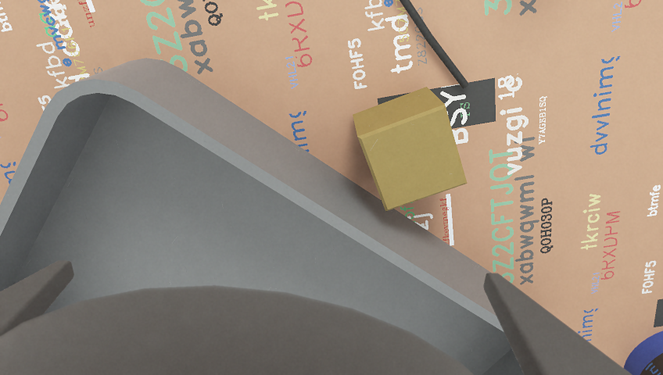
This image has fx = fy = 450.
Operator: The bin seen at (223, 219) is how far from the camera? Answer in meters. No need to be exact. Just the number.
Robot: 0.28
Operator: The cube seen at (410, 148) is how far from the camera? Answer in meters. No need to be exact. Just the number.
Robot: 0.22
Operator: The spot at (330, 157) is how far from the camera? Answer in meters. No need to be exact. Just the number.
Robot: 0.26
